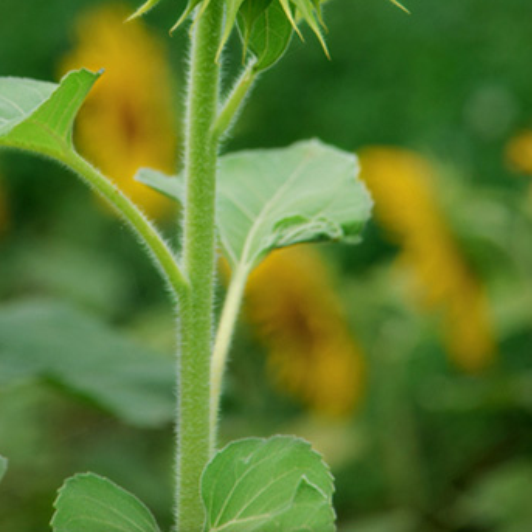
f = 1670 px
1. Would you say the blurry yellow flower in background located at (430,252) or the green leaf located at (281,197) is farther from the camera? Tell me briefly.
The blurry yellow flower in background is further away.
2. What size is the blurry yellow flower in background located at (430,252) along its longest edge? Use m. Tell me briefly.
Around 0.169 metres long.
